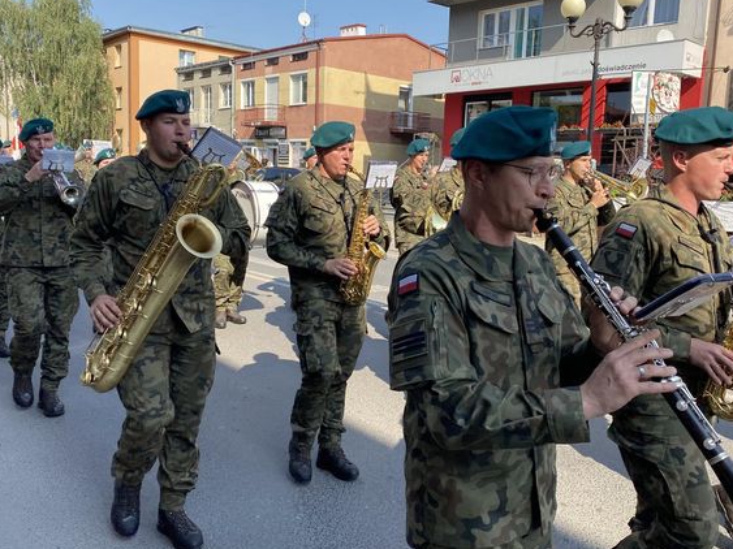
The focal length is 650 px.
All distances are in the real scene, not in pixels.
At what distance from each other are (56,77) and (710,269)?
4312 centimetres

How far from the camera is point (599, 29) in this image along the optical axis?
10.7m

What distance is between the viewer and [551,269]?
6.93ft

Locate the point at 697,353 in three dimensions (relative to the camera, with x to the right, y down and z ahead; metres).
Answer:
(1.26, 0.30, 2.44)

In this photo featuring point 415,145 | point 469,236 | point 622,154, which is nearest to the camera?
point 469,236

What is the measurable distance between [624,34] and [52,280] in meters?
17.6

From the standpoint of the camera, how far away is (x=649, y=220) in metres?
2.71

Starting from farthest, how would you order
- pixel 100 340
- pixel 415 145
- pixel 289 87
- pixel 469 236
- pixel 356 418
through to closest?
pixel 289 87
pixel 415 145
pixel 356 418
pixel 100 340
pixel 469 236

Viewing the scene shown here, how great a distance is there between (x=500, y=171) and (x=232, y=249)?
2.02 meters

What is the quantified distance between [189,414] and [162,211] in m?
1.05

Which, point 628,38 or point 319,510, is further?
point 628,38

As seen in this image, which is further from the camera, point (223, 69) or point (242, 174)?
point (223, 69)

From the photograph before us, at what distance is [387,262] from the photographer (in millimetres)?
12312

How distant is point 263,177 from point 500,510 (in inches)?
784

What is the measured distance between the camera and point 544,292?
194cm

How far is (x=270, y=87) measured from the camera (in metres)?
34.6

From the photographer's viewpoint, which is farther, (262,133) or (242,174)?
(262,133)

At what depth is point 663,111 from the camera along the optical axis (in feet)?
43.6

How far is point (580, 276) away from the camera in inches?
79.3

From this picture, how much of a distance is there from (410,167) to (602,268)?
6641 millimetres

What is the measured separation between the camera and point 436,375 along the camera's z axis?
1.61m

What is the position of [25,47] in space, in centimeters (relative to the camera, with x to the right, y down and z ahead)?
(-2003, -1336, 3830)

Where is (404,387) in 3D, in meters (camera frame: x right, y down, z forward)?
(0.10, 0.28, 1.63)
